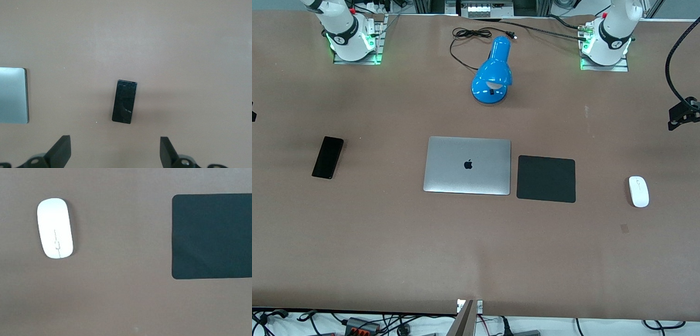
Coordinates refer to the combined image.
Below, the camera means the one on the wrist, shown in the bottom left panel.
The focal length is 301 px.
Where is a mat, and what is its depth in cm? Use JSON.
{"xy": [226, 236], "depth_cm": 57.2}
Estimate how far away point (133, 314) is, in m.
0.592
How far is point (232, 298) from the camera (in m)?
0.589
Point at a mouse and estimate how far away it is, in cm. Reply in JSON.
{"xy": [55, 227], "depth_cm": 56.1}
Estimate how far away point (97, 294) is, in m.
0.586
